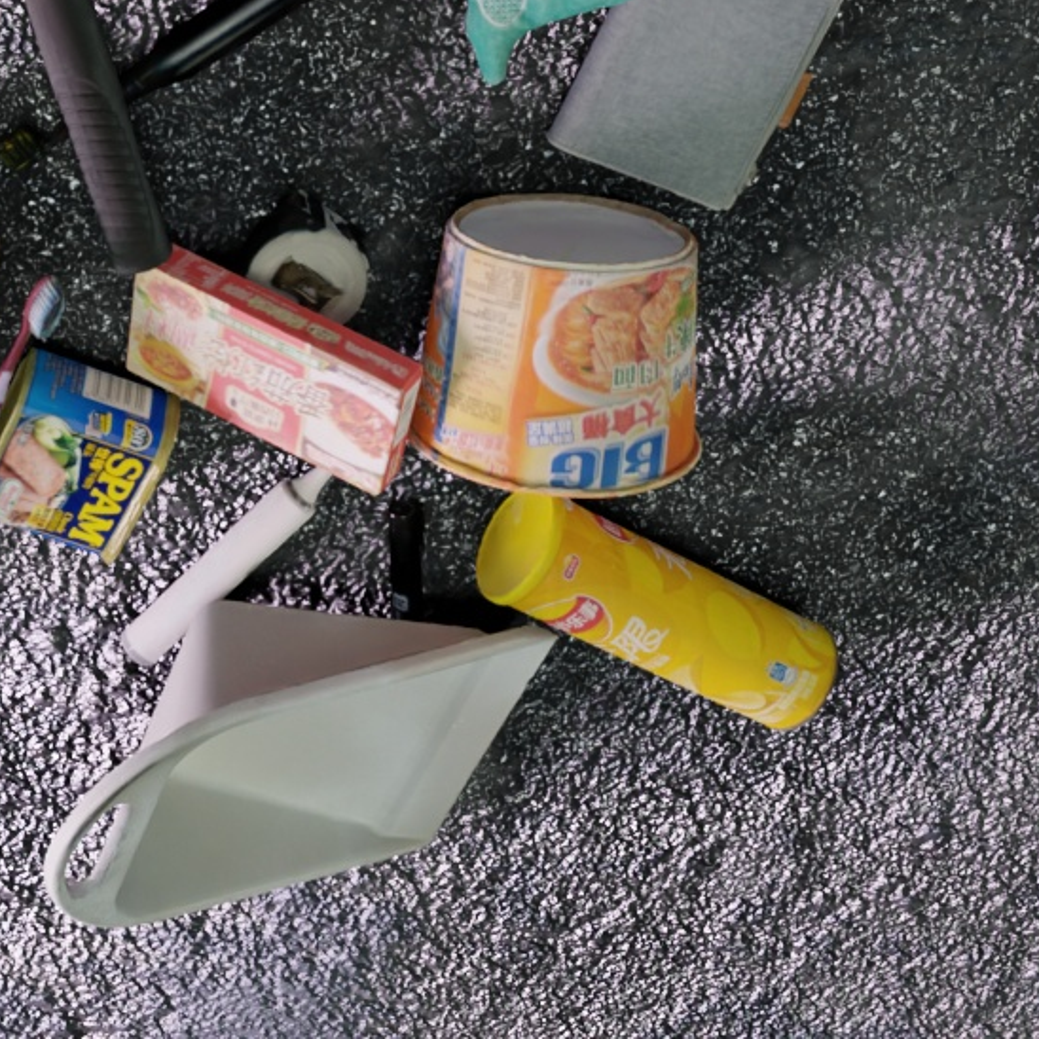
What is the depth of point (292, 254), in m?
0.87
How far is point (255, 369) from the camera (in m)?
0.86
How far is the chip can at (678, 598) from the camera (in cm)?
99.9
